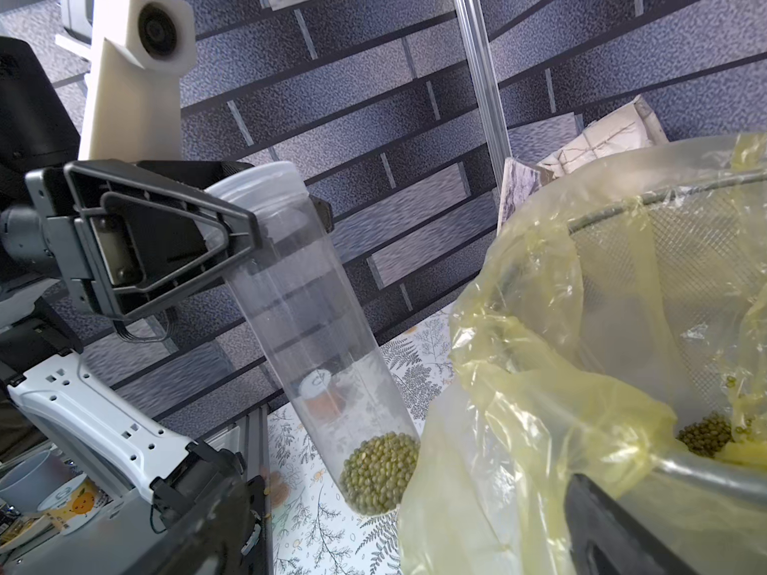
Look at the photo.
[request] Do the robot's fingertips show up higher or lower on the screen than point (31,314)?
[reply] In the 2D image, the robot's fingertips appear lower than point (31,314).
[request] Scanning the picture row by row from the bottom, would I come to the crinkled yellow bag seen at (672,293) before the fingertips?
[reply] No.
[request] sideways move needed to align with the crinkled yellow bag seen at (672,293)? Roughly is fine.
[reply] Something like 0.21 metres to the right.
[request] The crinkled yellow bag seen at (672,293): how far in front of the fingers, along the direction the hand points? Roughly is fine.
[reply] 0.18 metres in the pointing direction.
